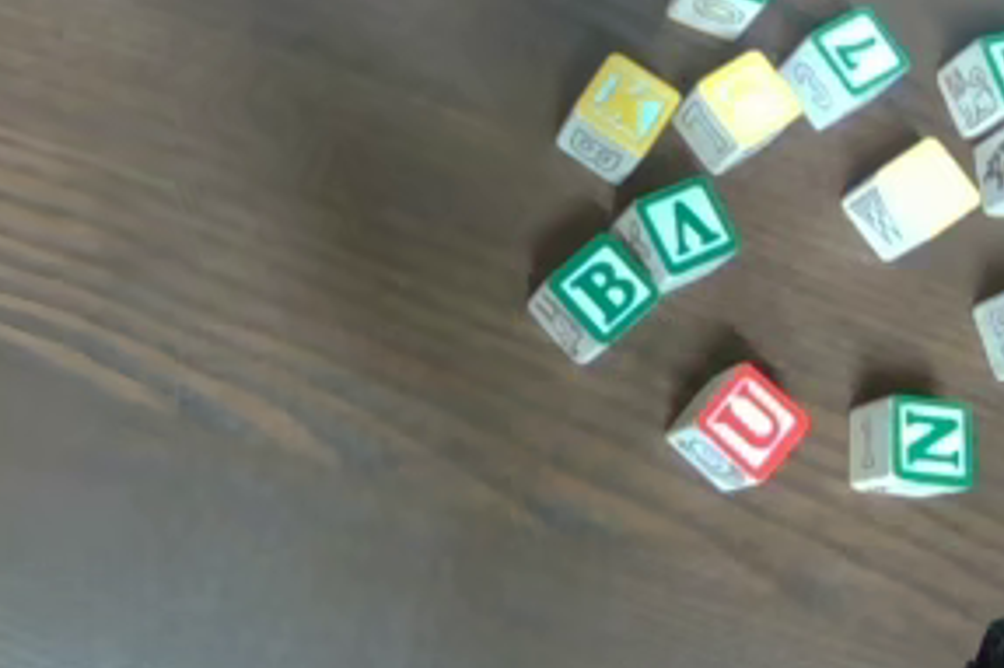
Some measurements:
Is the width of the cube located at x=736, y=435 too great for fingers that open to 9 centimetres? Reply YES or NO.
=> NO.
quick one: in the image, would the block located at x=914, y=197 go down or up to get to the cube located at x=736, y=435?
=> Down.
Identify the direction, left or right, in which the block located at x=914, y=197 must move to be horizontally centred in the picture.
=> Left.
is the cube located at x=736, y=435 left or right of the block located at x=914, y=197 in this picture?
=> Left.
